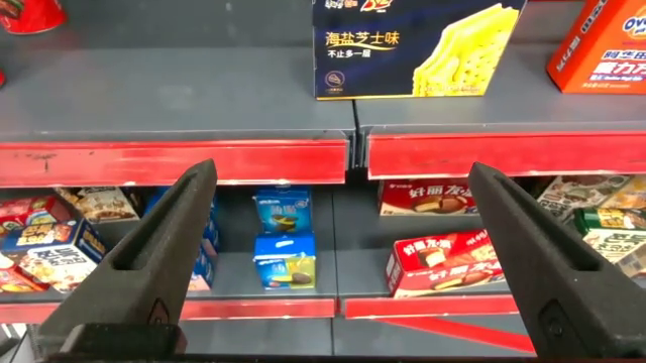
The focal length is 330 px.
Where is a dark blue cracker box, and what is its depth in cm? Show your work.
Position in the image: (286, 252)
Edges: (254, 262), (314, 260)
Apparent span = sqrt((314 - 254)^2 + (262 - 260)^2) = 60 px
True span: about 9.5 cm
Depth = focal length * true span / apparent span = 330 * 9.5 / 60 = 52.2 cm
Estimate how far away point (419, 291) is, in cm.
57.5
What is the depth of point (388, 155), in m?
0.281
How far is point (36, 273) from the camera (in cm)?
53.4
